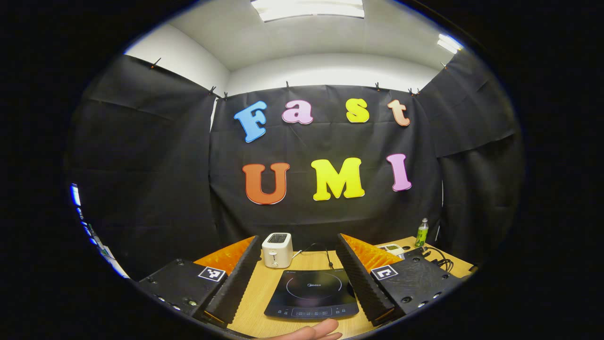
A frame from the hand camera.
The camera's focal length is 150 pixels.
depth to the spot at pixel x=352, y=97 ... 102.7 centimeters
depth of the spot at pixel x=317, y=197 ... 92.2 centimeters
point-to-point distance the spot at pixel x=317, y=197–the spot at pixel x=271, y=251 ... 47.7 centimeters
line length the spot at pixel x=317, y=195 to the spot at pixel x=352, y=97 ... 90.4 centimeters
